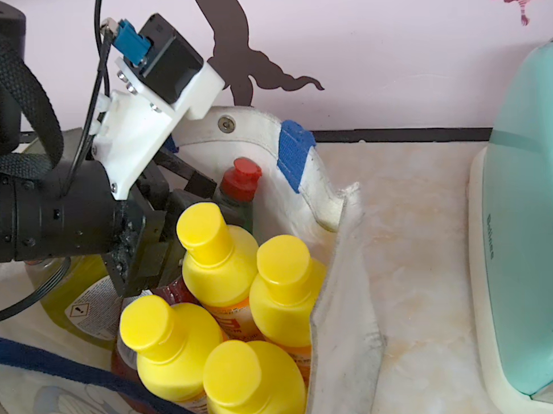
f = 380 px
distance pixel (x=342, y=132) to pixel (x=155, y=378) (mm): 469
distance pixel (x=12, y=103) to pixel (x=189, y=62) (mm): 90
distance pixel (x=488, y=308) to pixel (x=496, y=208) (mm): 86
pixel (x=488, y=79) z distance from camera (mm): 508
pixel (x=189, y=62) z distance from camera (mm): 216
depth of pixel (x=155, y=378) (mm): 204
distance from camera to pixel (x=342, y=132) (mm): 598
